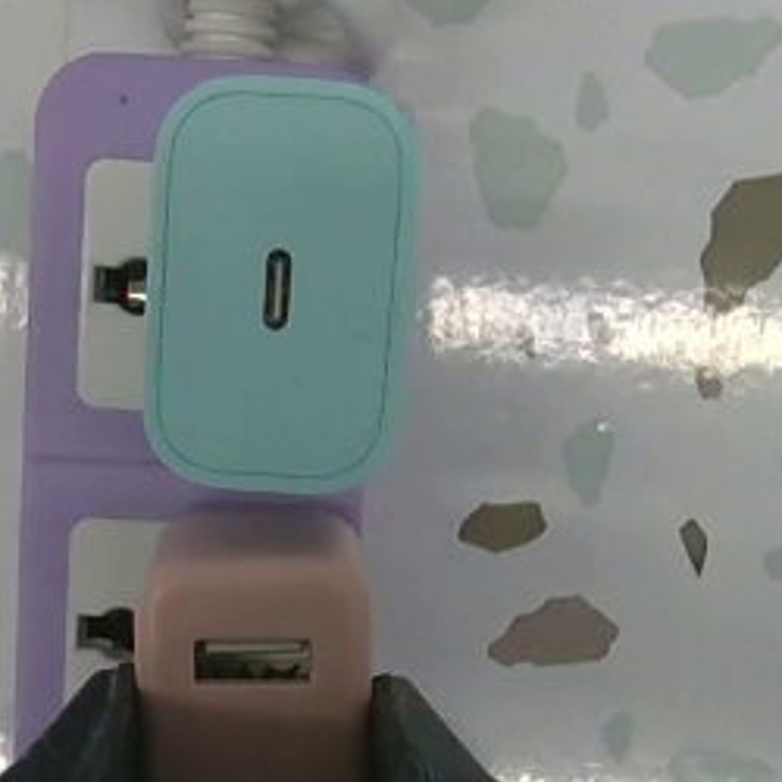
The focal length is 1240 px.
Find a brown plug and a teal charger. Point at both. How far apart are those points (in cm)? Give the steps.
Brown plug: pixel (251, 730), depth ≈ 13.2 cm
Teal charger: pixel (283, 286), depth ≈ 12.7 cm
Gap in the image plane ≈ 4.7 cm
Depth gap = 13.2 − 12.7 = 0.5 cm
Straight-line distance = √(gap in the image plane² + depth gap²) = √(4.7² + 0.5²) = 4.7 cm
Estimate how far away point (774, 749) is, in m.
0.207
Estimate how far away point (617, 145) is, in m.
0.193
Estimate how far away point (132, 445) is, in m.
0.173
